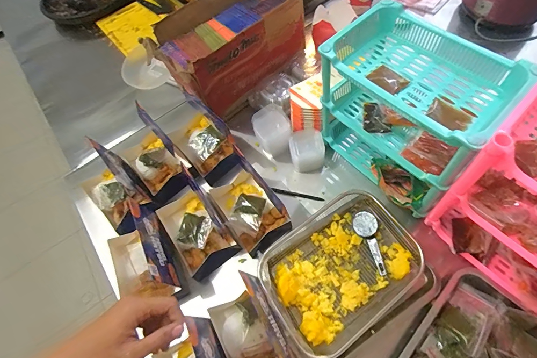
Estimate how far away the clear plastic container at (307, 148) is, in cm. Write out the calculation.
Edge pixels: (307, 129), (307, 173)
Real size ≈ 11.2 cm
Size in the image = 173 - 129 = 44 px
Focal length ≈ 300 px
Depth = focal length * real size / size in the image = 300 * 11.2 / 44 = 76.4 cm
